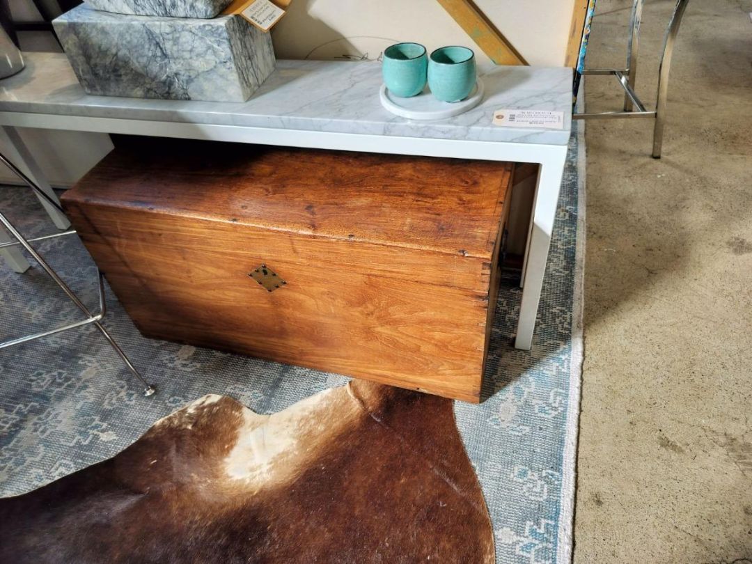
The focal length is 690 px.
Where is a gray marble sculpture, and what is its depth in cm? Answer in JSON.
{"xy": [166, 56], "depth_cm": 119.9}
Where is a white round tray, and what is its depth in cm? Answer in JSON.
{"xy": [429, 104], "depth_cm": 115.7}
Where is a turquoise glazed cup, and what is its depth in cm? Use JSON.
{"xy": [452, 73], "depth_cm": 110.7}
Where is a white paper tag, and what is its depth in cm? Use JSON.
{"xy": [529, 119], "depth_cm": 111.2}
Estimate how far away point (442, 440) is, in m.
1.309
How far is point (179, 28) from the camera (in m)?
1.164
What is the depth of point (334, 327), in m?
1.303
